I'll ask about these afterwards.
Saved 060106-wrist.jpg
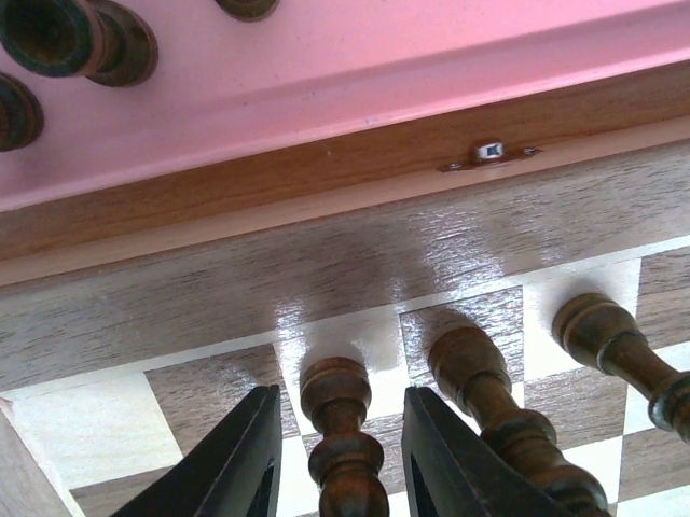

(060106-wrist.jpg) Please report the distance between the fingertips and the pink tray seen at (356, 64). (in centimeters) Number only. 8.0
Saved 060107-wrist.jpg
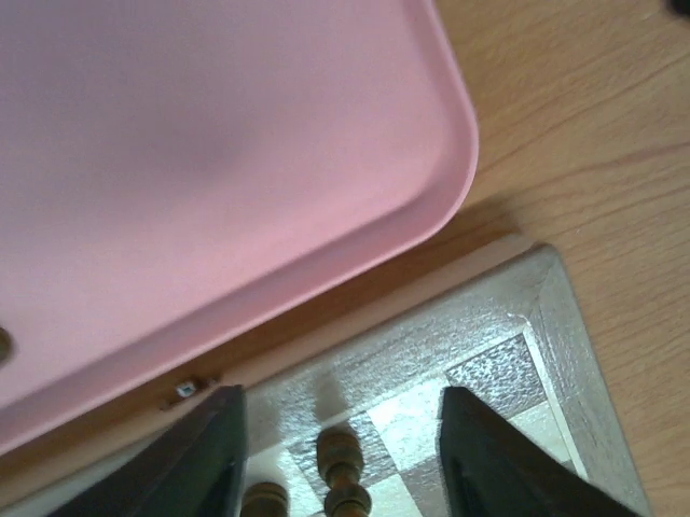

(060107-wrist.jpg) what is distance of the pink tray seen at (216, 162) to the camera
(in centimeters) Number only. 14.3
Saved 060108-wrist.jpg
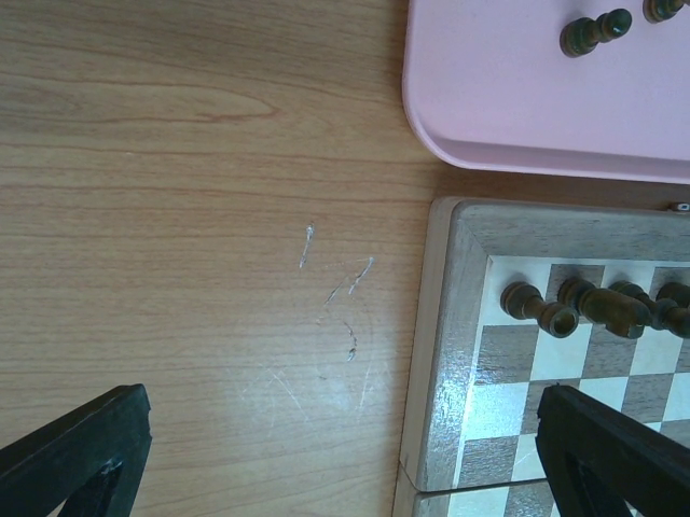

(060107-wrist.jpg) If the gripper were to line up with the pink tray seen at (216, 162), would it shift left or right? left
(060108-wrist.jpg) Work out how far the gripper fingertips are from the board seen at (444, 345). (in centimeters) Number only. 10.6
